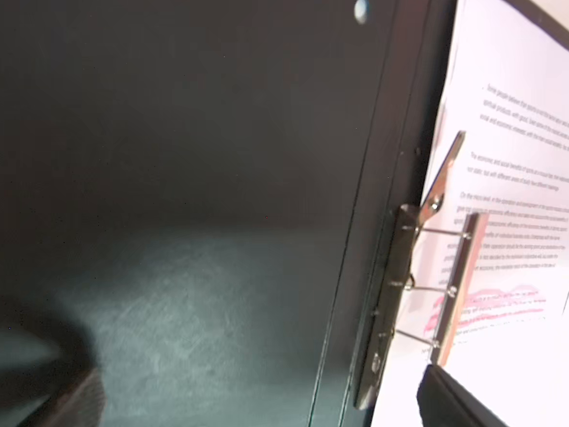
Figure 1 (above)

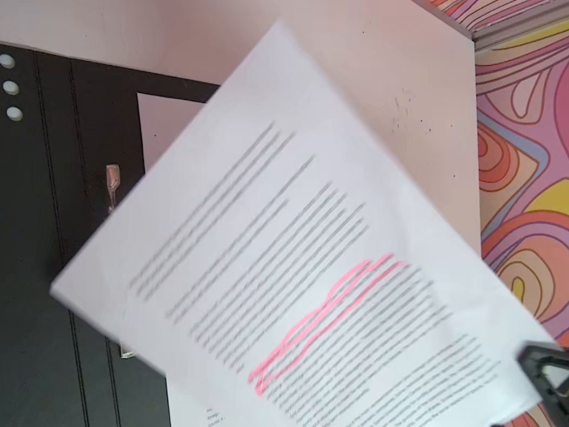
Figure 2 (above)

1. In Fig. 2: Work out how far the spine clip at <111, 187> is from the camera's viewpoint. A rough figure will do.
11 inches or so.
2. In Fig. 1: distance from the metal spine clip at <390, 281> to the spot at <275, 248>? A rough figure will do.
It's about 3 inches.
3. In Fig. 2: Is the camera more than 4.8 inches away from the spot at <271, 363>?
yes
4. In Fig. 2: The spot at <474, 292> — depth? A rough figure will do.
It's roughly 10 inches from the lens.
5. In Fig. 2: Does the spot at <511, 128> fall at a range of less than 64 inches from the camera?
yes
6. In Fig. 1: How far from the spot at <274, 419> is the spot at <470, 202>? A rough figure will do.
They're about 6 inches apart.
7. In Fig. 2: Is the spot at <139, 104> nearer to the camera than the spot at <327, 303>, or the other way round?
The spot at <327, 303> is the nearer one.
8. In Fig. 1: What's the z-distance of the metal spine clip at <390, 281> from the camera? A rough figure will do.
Maybe 7 inches.
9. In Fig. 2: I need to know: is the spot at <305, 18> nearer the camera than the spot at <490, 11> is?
yes
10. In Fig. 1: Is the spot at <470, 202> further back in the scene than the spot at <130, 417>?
yes
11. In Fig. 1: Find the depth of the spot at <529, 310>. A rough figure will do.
It's roughly 10 inches from the lens.
